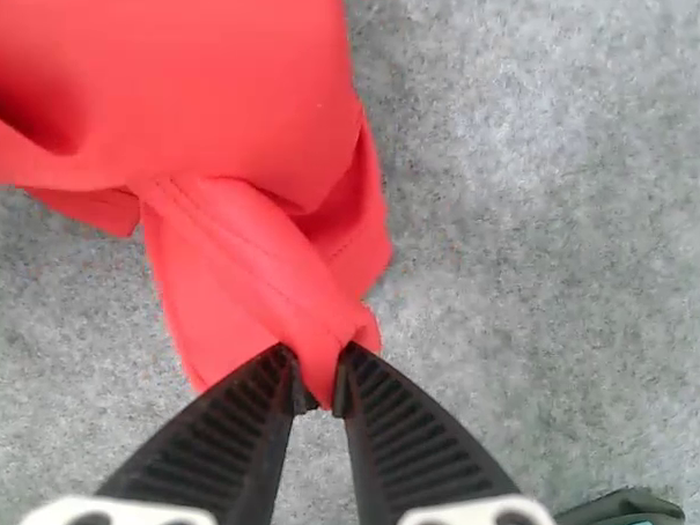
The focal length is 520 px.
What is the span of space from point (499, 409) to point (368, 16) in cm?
18.7

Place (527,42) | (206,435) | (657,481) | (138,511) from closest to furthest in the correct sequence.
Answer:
(138,511), (206,435), (527,42), (657,481)

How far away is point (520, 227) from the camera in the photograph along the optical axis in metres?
0.227

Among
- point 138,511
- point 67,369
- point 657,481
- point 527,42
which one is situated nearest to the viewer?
point 138,511

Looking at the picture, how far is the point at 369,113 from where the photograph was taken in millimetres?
208

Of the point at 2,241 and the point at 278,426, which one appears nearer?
the point at 278,426

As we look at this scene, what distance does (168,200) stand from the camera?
5.19 inches

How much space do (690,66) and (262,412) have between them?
222 mm

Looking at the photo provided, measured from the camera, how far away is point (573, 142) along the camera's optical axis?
218 mm

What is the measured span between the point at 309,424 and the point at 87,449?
102 mm

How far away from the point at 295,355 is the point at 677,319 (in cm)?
20.9

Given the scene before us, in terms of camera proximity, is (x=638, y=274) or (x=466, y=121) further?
(x=638, y=274)

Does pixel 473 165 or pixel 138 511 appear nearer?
pixel 138 511

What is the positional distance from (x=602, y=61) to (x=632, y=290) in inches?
4.09

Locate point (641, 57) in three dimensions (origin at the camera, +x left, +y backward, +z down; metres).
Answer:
(-0.118, -0.210, -0.083)

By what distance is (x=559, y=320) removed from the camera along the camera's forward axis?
0.243 metres

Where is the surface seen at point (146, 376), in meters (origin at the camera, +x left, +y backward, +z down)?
(0.090, -0.234, 0.051)

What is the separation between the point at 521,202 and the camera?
0.735 ft

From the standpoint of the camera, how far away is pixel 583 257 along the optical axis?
0.769 ft

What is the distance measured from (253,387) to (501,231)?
0.500 ft

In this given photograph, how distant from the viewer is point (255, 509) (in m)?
0.085

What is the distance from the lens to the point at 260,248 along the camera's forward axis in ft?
0.429

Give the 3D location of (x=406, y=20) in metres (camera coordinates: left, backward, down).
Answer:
(-0.022, -0.199, -0.092)
